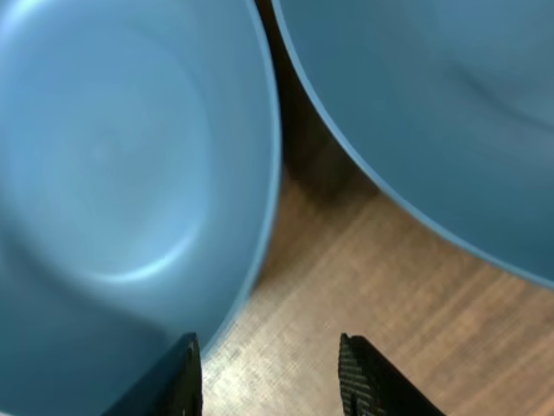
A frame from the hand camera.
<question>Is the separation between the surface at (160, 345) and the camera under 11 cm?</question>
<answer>Nope.</answer>
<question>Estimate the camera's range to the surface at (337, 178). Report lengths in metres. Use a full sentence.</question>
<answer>Measured from the camera, the surface at (337, 178) is 0.154 m away.</answer>
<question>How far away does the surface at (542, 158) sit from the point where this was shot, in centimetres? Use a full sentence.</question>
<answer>From where the picture was taken, the surface at (542, 158) is about 12.8 cm away.</answer>
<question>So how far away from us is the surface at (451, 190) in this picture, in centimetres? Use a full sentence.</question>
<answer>The surface at (451, 190) lies at roughly 11.6 cm from the camera.</answer>
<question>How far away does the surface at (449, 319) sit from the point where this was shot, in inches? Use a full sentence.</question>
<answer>The camera sees the surface at (449, 319) at a depth of 5.7 in.</answer>
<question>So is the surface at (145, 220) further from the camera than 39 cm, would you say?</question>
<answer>Nope.</answer>
